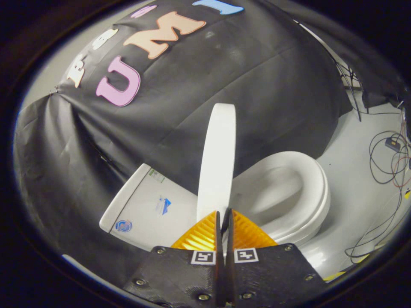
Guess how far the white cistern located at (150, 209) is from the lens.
about 0.394 metres
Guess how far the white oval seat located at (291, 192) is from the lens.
about 0.333 metres
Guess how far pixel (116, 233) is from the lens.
about 0.262 metres
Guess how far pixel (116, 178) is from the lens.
about 0.695 metres
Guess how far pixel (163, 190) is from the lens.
about 0.498 metres
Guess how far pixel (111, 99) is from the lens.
about 0.683 metres
